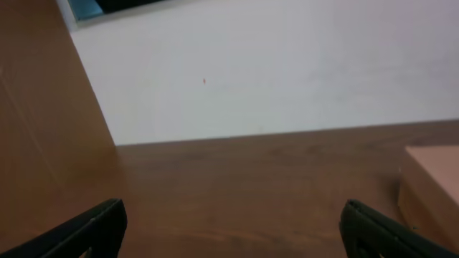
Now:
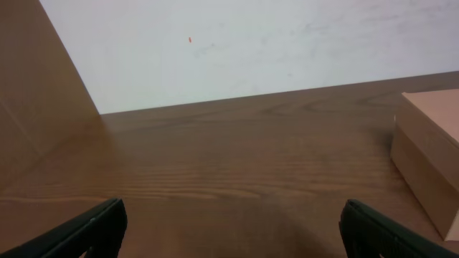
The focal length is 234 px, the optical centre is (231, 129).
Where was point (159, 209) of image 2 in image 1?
[170, 249]
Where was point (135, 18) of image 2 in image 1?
[156, 61]
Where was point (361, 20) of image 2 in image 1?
[365, 68]
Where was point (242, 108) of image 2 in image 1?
[252, 147]
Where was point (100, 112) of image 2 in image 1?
[116, 144]
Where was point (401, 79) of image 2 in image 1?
[406, 124]
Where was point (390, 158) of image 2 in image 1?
[397, 207]
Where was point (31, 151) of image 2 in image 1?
[49, 181]
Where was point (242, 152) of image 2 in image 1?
[251, 192]
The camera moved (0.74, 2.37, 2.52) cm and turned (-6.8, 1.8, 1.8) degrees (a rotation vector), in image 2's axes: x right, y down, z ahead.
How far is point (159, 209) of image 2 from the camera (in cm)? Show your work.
In image 1: (170, 249)
Lens distortion: small
Corrected for the turn = (170, 249) rotated by (6.8, -1.8, -1.8) degrees = (169, 218)
Parallax in x = 169 − 159 = 10 px
Pixels from centre = 169 − 231 = -62 px
Depth = (focal length × move right − pixels from centre × move ahead) / parallax = (234 × 0.74 − (-62) × 2.52) / 10 = (173.16 − (-156.24)) / 10 = 329.4 / 10 = 32.9 cm
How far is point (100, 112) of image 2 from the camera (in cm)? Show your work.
In image 1: (116, 144)
Lens distortion: small
Corrected for the turn = (116, 144) rotated by (6.8, -1.8, -1.8) degrees = (107, 120)
Parallax in y = 120 − 112 = 8 px, too small to triangulate
Depth ≈ 73.1 cm
